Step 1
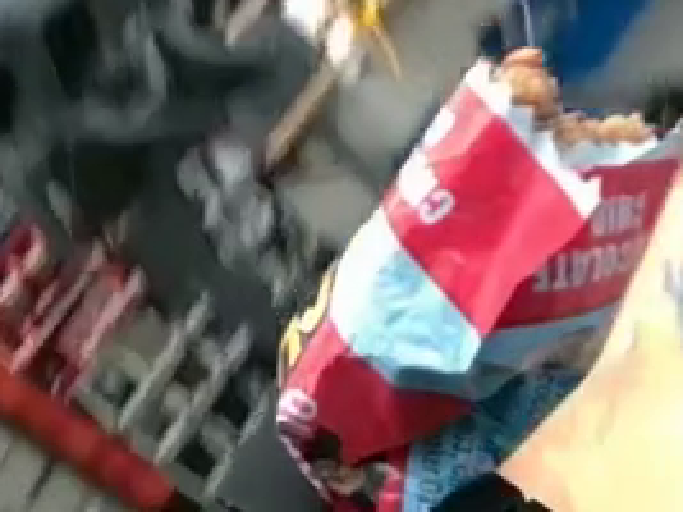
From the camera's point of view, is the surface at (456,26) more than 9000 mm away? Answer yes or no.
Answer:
No
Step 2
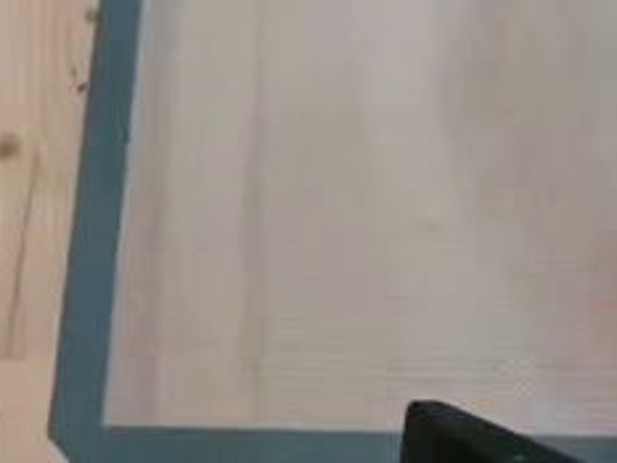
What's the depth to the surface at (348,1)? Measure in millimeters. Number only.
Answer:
456
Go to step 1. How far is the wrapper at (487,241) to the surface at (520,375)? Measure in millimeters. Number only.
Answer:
13
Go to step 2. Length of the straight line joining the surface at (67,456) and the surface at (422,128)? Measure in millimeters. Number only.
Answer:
220
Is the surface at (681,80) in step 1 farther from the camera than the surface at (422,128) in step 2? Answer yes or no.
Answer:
Yes
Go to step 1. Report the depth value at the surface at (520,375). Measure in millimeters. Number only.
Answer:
79
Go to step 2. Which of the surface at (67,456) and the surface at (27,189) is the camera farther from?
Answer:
surface at (27,189)
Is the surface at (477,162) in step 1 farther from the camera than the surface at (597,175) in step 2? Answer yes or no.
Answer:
No
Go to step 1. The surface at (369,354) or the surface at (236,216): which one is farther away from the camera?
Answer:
surface at (236,216)
